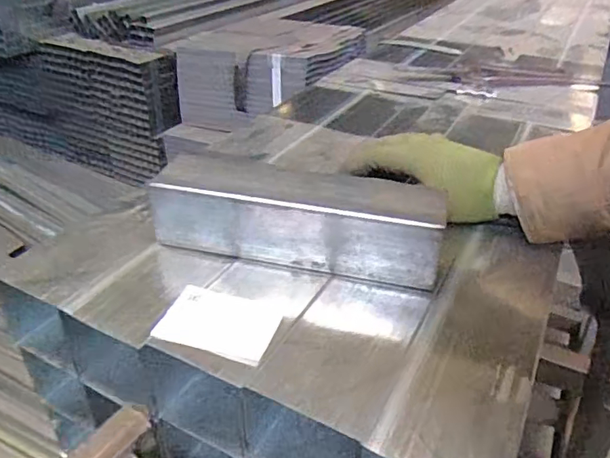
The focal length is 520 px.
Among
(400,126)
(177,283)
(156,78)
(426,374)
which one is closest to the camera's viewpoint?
(426,374)

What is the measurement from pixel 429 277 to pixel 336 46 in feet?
5.432

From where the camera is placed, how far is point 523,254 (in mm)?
461

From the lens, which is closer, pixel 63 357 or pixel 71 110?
pixel 63 357

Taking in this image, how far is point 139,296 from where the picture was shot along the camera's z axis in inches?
15.66

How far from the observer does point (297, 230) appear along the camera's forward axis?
0.403 m

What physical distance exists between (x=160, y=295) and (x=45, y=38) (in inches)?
101.16

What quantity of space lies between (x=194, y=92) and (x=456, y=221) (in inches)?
62.97

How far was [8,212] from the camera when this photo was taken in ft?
8.132

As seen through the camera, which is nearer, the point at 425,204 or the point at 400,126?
the point at 425,204

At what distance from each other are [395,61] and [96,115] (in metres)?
2.019

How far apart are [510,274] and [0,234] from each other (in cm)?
233.8

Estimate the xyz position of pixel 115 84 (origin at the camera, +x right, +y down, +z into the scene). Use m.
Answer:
(-0.863, -0.655, 2.373)

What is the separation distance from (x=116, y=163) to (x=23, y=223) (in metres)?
0.510

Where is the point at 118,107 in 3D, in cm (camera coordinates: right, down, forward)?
(-86.6, -56.4, 242.1)

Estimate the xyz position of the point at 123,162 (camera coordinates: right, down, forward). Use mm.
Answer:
(-895, -329, 2577)

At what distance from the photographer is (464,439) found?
11.71 inches

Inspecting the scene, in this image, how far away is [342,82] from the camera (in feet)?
2.699

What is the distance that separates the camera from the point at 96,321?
0.374 meters

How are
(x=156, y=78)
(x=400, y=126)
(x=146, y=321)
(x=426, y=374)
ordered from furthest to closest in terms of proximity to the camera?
(x=156, y=78), (x=400, y=126), (x=146, y=321), (x=426, y=374)

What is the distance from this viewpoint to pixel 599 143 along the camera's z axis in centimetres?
41.6

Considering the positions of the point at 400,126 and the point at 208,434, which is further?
the point at 400,126

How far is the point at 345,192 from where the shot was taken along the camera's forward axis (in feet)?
1.353
